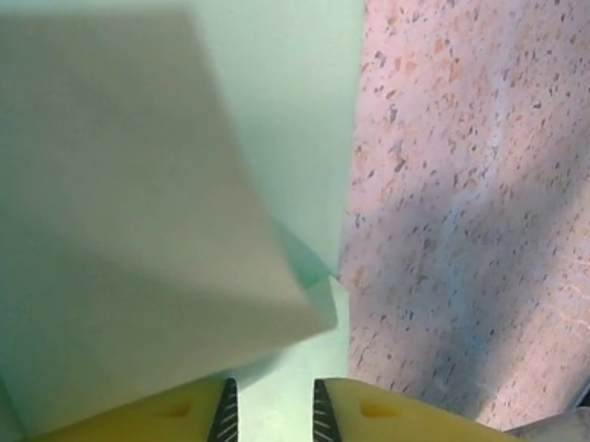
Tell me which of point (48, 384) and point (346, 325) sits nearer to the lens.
point (48, 384)
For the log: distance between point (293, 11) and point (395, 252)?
6.3 cm
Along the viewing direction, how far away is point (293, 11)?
7.7 cm
